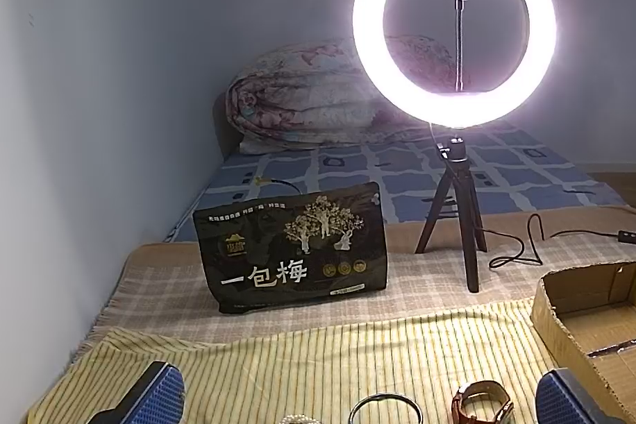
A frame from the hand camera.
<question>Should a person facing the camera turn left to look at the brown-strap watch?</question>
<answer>Yes</answer>
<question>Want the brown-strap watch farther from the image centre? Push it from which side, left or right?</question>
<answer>Left</answer>
